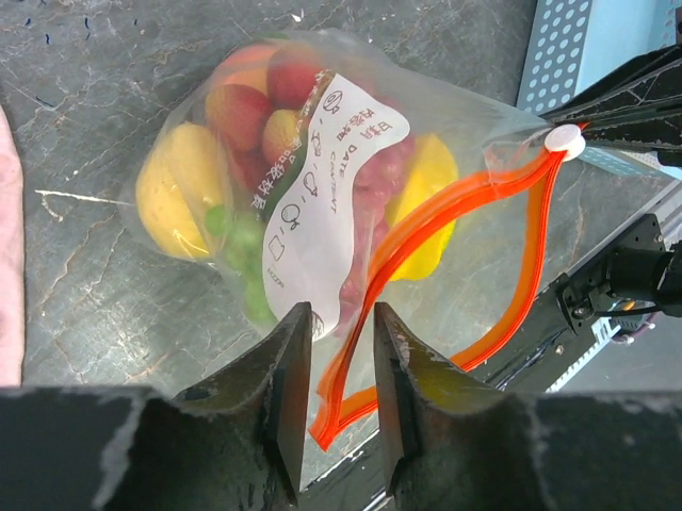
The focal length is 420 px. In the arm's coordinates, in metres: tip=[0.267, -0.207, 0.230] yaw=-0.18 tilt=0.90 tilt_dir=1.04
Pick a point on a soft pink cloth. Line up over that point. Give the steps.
Soft pink cloth: at (11, 167)
Spot straight below the gripper: (243, 265)
Gap right in the picture ≈ -0.151 m
Gap up in the picture ≈ 0.071 m
Picture right, in the arm's axes = (cos(yaw), sin(yaw)) = (cos(-0.18), sin(-0.18)) = (0.984, -0.179)
Picture up, in the arm's axes = (-sin(yaw), cos(yaw)) = (0.179, 0.984)
Move = gap right × picture right + gap up × picture up = -0.151 × (0.984, -0.179) + 0.071 × (0.179, 0.984) = (-0.136, 0.097) m
Goal = tip + move = (0.267, -0.207) + (-0.136, 0.097) = (0.131, -0.110) m
Length of the move = √((-0.136)² + 0.097²) = 0.167 m
Already lined up (within 0.02 m)? 0.167 ≥ 0.02, so no
